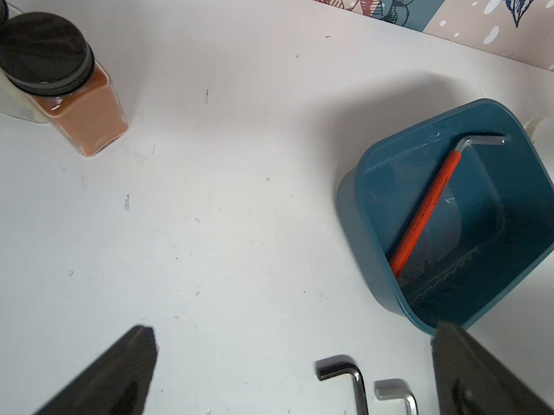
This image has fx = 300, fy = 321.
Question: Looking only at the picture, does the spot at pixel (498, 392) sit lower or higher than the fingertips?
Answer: Lower.

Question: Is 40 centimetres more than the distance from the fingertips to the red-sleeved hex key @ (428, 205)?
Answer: Yep.

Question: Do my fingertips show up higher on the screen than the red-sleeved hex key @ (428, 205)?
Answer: Nope.

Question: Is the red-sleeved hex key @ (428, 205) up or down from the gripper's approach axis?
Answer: Down.

